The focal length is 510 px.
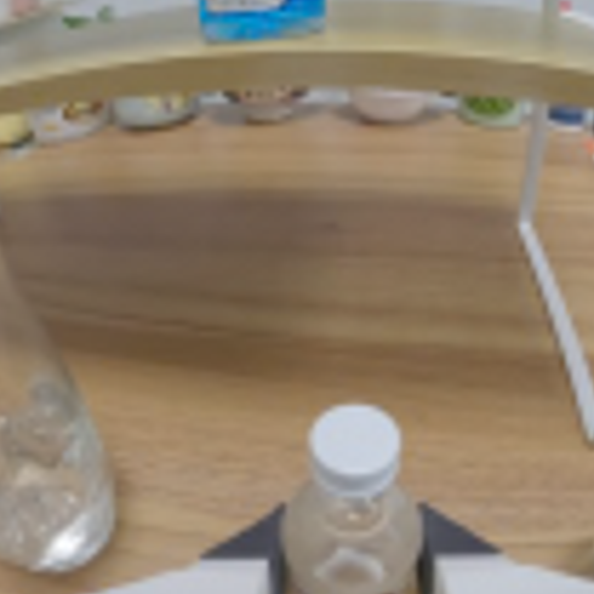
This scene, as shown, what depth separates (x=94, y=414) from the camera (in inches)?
9.01

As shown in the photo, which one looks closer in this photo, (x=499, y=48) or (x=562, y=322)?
(x=499, y=48)

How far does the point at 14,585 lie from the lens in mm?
153

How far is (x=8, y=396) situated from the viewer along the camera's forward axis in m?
0.114

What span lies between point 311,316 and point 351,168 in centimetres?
20.7

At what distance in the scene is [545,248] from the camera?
31.8cm

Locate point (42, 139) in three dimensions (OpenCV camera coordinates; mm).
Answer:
(-336, -199, 569)

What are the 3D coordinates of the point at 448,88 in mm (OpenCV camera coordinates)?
(37, -52, 113)

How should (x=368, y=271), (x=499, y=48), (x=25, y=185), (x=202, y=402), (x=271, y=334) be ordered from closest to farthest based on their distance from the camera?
(x=499, y=48), (x=202, y=402), (x=271, y=334), (x=368, y=271), (x=25, y=185)

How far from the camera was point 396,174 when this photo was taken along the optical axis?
0.421 m

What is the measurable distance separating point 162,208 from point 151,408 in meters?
0.211

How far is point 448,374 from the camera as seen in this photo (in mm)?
237

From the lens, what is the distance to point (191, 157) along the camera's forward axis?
1.577 feet

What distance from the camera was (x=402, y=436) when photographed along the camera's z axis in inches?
8.25

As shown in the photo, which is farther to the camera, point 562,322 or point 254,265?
point 254,265

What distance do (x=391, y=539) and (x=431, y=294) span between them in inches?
7.78

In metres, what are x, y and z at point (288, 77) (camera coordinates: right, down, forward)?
(-0.003, -0.056, 0.118)

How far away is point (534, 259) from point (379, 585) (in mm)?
258

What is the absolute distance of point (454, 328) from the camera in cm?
26.2

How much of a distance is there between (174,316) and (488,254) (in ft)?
0.674

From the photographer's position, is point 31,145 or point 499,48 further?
point 31,145

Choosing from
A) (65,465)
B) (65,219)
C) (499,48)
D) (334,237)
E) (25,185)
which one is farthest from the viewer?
(25,185)

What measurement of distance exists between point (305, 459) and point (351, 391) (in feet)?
0.143
